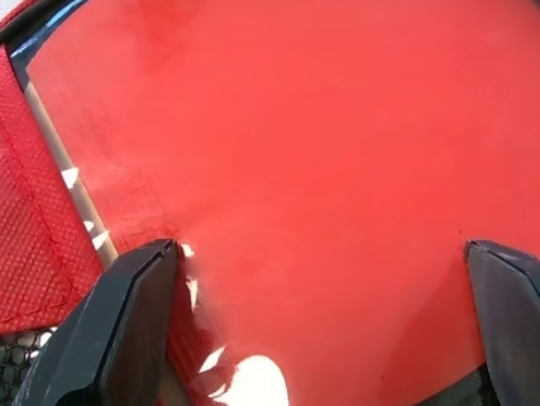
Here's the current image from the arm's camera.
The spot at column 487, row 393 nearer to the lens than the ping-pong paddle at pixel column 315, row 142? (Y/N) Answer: Y
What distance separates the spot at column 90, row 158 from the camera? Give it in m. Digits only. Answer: 0.133
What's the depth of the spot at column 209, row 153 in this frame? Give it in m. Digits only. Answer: 0.133
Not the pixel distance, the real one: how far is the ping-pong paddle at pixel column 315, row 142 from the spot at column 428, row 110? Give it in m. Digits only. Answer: 0.032
